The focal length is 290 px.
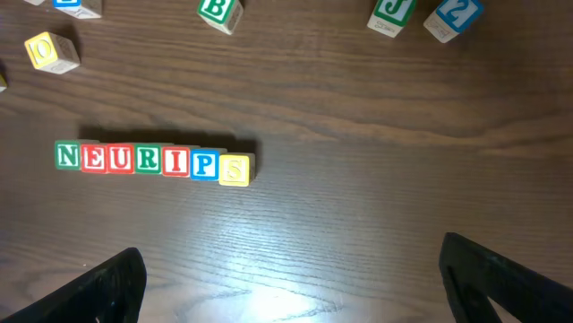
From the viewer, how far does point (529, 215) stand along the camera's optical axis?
28.9 centimetres

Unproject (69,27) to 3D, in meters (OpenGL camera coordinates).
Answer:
(-0.240, 0.148, -0.323)

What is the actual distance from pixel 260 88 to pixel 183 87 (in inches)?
3.35

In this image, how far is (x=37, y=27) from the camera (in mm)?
327

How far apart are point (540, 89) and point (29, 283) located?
2.018ft

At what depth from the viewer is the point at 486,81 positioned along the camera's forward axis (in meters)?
0.281

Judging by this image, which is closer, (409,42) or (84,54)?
(409,42)

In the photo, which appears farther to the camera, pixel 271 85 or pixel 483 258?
pixel 271 85

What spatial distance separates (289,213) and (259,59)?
16.5cm

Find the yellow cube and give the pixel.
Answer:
[235,170]

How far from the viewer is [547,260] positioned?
0.290 m

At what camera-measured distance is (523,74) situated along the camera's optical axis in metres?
0.277

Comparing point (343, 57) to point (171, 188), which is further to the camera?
point (171, 188)

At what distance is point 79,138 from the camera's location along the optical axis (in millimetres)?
335

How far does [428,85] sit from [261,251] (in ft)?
0.807

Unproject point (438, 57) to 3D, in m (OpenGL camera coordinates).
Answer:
(0.152, 0.100, -0.284)

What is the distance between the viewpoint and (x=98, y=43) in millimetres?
321

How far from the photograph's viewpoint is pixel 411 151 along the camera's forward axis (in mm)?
295
